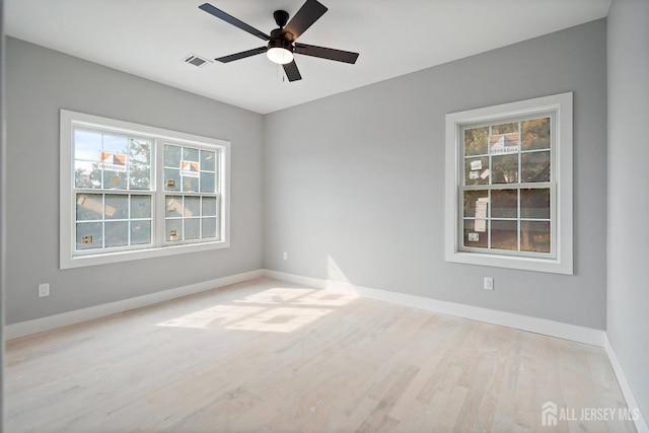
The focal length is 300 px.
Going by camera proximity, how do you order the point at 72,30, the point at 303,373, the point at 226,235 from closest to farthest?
the point at 303,373, the point at 72,30, the point at 226,235

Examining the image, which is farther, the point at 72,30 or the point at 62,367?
the point at 72,30

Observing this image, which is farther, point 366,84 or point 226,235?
point 226,235

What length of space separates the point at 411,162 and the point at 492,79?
1.19 metres

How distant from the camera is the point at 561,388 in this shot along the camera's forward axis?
6.96 ft

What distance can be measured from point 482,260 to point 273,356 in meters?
2.36

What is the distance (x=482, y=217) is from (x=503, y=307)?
38.4 inches

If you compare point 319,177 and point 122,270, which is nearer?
point 122,270

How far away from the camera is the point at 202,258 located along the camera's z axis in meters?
4.54

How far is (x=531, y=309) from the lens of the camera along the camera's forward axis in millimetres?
3014

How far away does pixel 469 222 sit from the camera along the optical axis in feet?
11.5

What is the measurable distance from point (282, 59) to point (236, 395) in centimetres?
268

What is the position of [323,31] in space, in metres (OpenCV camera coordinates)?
(0.00, -1.74, 2.87)

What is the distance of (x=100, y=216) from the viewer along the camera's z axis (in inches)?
142

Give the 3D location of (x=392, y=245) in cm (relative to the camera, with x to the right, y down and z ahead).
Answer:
(89, 38, 393)

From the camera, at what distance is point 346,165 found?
4.38 m

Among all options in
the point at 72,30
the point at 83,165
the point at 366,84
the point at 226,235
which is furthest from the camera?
the point at 226,235

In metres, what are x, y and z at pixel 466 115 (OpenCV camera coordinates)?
(1.57, -1.12, 3.35)

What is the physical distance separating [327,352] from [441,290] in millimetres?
1653

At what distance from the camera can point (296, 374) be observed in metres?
2.31

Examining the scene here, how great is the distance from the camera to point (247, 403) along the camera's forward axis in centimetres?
198

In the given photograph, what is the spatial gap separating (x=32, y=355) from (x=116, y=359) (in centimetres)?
75

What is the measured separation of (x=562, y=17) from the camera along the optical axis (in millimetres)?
2670
